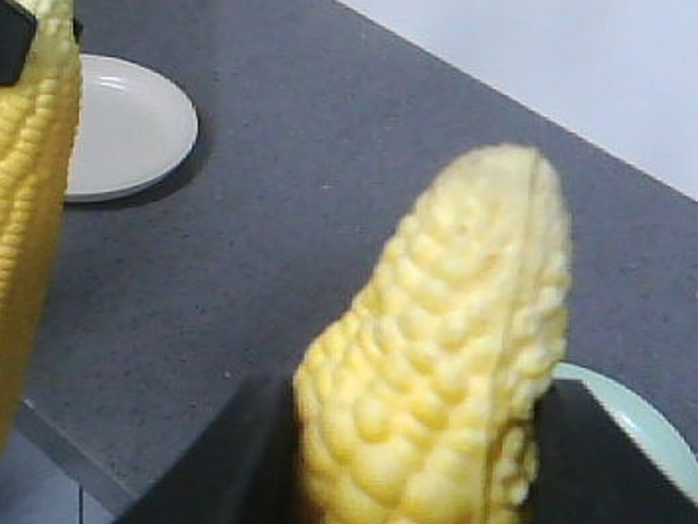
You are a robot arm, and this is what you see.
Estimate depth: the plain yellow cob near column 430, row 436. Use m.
The camera is 0.104m from the plain yellow cob near column 430, row 436.
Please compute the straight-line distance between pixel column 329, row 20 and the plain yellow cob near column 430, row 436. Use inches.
39.8in
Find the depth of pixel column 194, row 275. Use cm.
Roughly 76.9cm.
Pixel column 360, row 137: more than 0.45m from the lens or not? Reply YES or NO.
YES
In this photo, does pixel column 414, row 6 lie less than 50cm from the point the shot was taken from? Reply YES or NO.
NO
